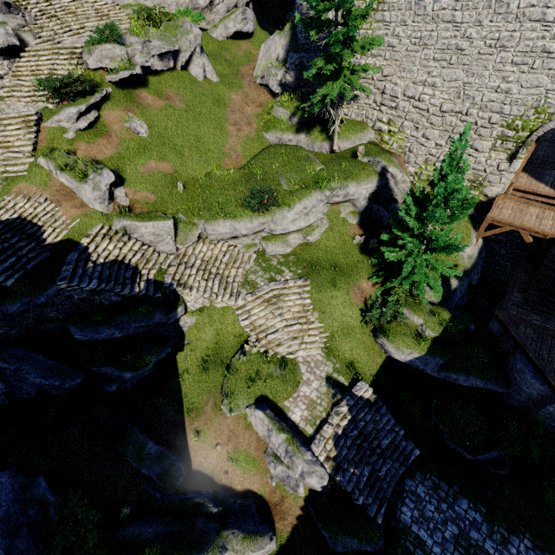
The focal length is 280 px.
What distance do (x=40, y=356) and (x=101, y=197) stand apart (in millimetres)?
7976

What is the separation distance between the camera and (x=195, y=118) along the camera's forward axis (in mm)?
18125

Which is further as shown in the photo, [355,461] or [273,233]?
[273,233]

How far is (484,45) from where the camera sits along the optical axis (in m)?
13.2

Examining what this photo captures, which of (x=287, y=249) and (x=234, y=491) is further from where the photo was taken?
(x=287, y=249)

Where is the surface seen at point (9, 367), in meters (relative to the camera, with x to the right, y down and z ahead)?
(-11.13, 3.73, 11.55)

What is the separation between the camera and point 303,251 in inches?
643

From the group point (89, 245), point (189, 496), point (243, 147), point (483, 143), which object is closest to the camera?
point (189, 496)

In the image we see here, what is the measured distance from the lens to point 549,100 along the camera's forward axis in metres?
13.0

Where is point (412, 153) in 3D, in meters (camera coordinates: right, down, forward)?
(8.48, -7.83, 17.45)

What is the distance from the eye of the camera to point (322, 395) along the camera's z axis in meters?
13.1

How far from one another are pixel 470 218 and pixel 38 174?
2346 centimetres

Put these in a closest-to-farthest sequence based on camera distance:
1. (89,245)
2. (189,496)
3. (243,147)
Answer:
(189,496)
(89,245)
(243,147)

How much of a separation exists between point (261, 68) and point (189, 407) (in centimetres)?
2255

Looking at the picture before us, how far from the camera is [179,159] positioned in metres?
17.0

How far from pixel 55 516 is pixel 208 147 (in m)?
18.9

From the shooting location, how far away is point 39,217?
13.3 meters

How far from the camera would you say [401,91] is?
16.1 meters

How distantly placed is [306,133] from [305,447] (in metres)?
17.8

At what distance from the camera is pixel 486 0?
12.2 m

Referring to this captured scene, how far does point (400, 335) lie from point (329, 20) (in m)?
15.7

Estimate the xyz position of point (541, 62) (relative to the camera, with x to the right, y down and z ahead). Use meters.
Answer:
(11.78, -9.62, 12.38)

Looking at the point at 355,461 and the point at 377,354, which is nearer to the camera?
the point at 355,461
